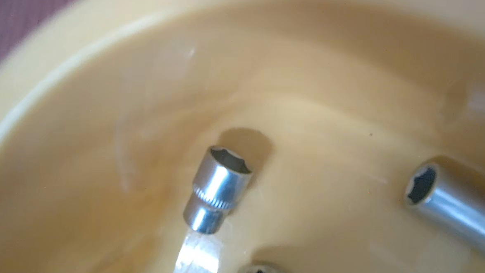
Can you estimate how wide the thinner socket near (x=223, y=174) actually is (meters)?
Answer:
0.015 meters
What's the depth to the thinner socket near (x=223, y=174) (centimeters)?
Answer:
8.2 centimeters
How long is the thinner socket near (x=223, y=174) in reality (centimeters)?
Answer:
2.6 centimeters
